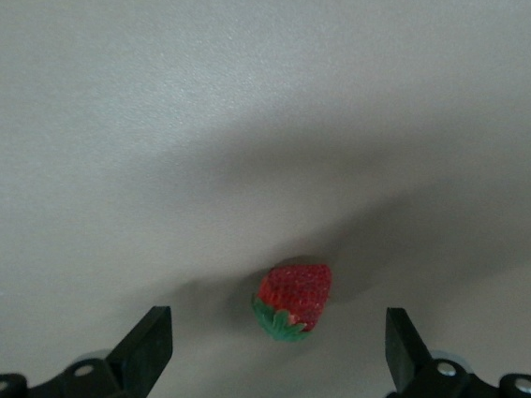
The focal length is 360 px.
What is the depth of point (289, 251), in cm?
17.5
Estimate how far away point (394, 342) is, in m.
0.13
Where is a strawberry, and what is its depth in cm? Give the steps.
Location: (287, 304)
Opposite edges: (291, 265), (291, 340)
Apparent span = 340 - 265 = 75 px
Real span: about 3.2 cm
Distance = focal length * real span / apparent span = 360 * 3.2 / 75 = 15.4 cm
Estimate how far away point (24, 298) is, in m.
0.17
